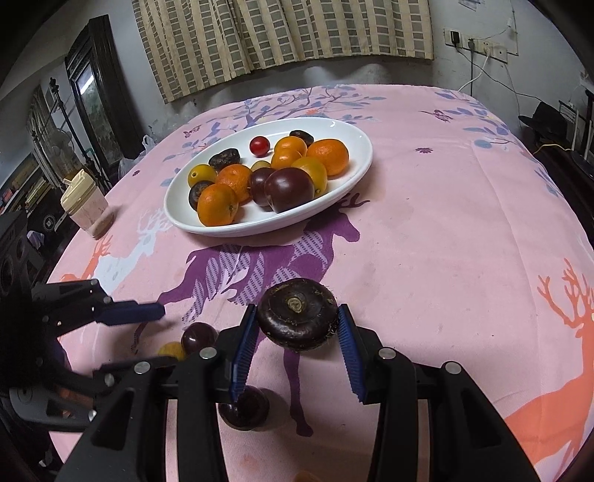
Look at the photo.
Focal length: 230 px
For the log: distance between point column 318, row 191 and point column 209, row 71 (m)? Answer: Around 1.052 metres.
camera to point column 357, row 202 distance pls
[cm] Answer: I'd say 20.8 centimetres.
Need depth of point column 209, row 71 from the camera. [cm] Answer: 74.9 centimetres, roughly.
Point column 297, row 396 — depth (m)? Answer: 0.118 metres or so.
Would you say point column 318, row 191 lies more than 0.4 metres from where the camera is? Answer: nope
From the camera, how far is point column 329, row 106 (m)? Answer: Looks like 0.405 metres.
